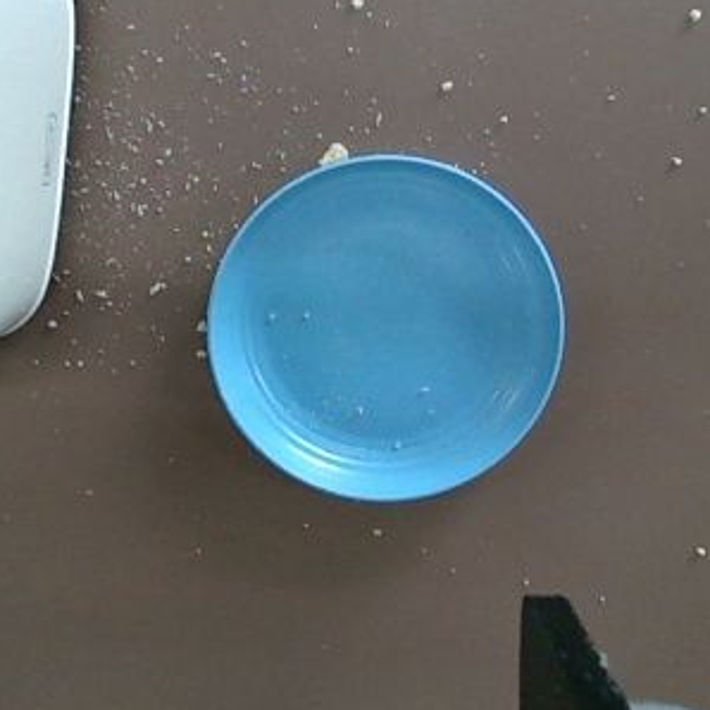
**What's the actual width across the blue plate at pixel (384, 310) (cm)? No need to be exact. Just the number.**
20

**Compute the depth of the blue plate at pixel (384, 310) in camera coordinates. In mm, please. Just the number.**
530

